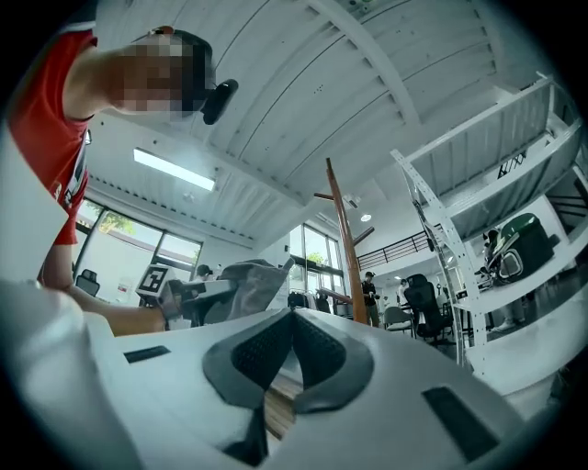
Checking the pole at <349, 248> against the cap at <246, 284>, the farther from the camera turns out to be the pole.
Measured from the camera, the spot at pixel <340, 108> is 1.12 meters away.
From the viewpoint of this photo, the spot at pixel <187, 268> is 2.52 meters away.
Depth comparison of the spot at pixel <345, 128> and the spot at pixel <399, 194>: the farther is the spot at pixel <399, 194>.
The z-distance from the camera to the spot at pixel <398, 172> is 3.85 meters.
